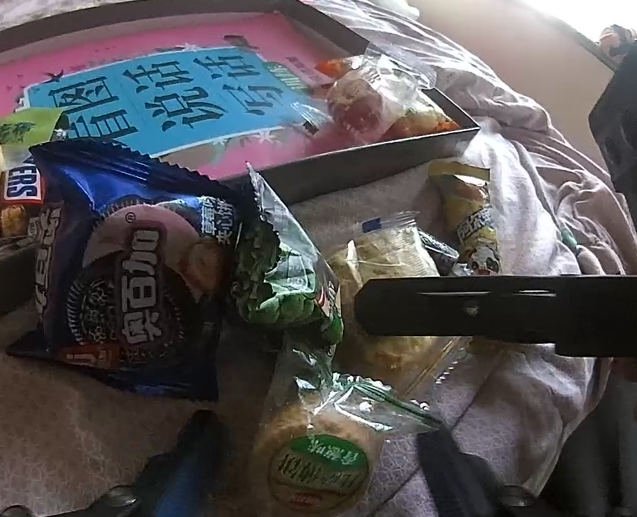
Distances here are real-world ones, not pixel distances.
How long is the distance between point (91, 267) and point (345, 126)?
0.522 feet

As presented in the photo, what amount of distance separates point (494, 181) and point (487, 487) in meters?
0.227

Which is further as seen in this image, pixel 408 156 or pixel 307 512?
pixel 408 156

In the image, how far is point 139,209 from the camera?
8.7 cm

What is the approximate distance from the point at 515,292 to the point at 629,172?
102 millimetres

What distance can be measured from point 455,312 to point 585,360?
13.1cm

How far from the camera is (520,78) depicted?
54.89 inches

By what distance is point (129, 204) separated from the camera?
0.086 meters

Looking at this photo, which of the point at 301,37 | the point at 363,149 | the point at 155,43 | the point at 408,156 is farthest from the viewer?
the point at 301,37

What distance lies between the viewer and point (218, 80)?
0.753 ft

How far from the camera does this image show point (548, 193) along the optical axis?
0.316 metres

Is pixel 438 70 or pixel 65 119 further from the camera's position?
pixel 438 70

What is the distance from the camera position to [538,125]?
0.392 m

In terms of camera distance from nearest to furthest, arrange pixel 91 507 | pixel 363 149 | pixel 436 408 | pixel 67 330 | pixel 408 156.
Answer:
pixel 91 507 → pixel 67 330 → pixel 436 408 → pixel 363 149 → pixel 408 156

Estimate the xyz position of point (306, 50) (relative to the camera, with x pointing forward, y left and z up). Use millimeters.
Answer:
(296, 10, 174)

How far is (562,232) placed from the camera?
0.276 metres

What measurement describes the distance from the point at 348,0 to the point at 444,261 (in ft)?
1.879

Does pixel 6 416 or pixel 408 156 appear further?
pixel 408 156

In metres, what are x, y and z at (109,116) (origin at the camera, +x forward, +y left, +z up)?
(0.182, 0.111, 0.080)

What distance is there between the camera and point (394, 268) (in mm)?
146

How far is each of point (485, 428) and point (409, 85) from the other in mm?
186

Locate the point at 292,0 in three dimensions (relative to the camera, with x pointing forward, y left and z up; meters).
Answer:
(0.315, 0.024, 0.245)

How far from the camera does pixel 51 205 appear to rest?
85 mm
